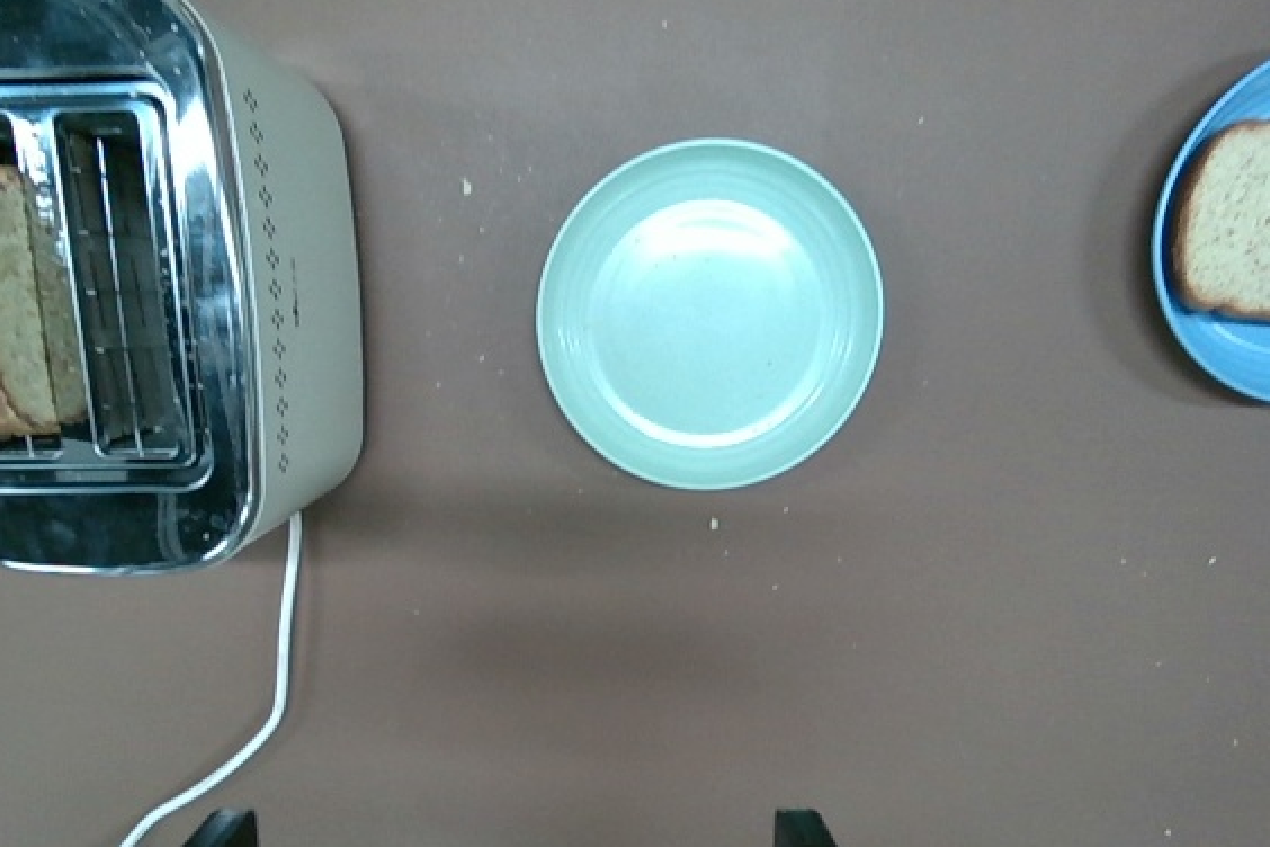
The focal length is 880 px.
Input: Estimate the width of the blue plate at (710, 296): is it below 40 centimetres?
Output: yes
Input: Relative to the bread slice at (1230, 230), tell me if the blue plate at (710, 296) is right or left in the image.
Output: left
Input: Compared with the toaster, is the blue plate at (710, 296) on the right or the left in the picture?
Output: right
Input: The blue plate at (710, 296) stays put; to reach it, must the toaster move farther from the camera or closer to it?
Output: farther
Input: Which way in the image, up or down, should the robot move the toaster to put it at the blue plate at (710, 296)?
Output: down
